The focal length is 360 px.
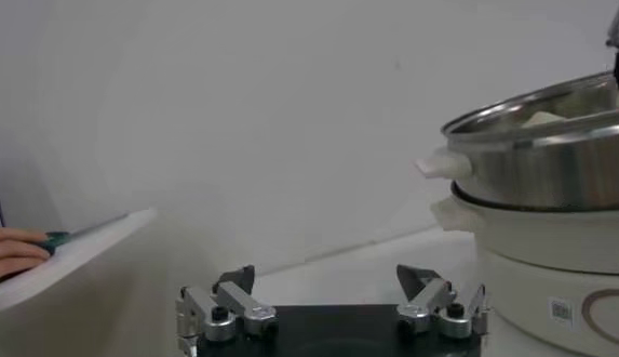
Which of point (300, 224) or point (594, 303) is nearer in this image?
point (594, 303)

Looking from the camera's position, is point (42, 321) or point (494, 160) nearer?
point (494, 160)

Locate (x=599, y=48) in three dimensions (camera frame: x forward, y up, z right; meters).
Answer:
(0.631, 0.230, 0.513)

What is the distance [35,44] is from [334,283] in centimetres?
74.6

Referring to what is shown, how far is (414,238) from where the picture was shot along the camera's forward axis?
0.684m

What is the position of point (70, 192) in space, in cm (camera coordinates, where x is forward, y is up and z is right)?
(74.9, -2.9, -51.0)

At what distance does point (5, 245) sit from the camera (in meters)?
0.411

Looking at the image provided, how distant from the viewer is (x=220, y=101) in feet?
2.287

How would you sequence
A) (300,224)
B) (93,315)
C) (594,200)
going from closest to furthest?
1. (594,200)
2. (300,224)
3. (93,315)

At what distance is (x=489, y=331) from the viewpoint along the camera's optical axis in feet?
1.254

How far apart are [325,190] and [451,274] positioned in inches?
11.27

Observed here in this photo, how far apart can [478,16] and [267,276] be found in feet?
2.070

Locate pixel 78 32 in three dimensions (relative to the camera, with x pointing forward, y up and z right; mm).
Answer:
(695, 284, -454)

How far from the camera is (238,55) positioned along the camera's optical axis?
0.682m

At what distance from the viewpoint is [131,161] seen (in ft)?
2.391

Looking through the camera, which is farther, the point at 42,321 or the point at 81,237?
the point at 42,321

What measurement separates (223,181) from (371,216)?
0.309 metres

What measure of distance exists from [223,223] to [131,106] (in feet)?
0.976

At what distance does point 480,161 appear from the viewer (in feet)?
1.101

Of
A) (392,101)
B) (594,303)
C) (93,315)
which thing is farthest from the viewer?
(93,315)

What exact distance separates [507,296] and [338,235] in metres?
0.393

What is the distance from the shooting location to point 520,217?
30.8 centimetres

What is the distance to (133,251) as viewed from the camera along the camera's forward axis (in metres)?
0.760
